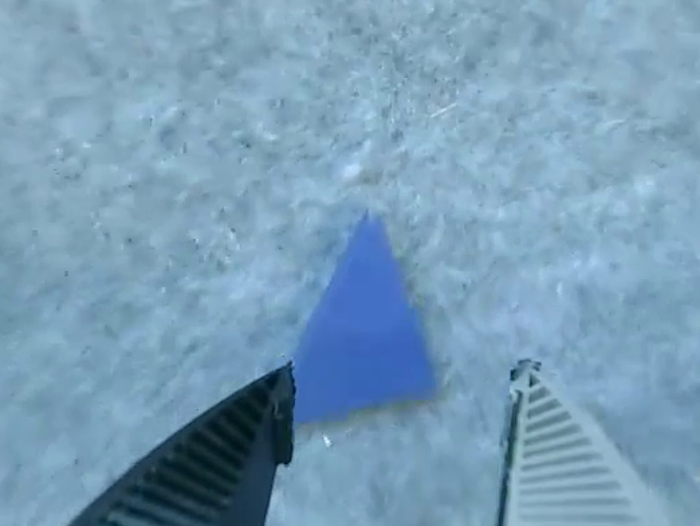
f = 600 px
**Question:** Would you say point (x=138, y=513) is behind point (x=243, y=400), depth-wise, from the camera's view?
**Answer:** Nope

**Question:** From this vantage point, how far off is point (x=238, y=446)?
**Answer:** I'd estimate 0.099 metres.

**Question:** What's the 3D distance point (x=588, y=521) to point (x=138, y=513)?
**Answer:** It's about 0.060 metres.

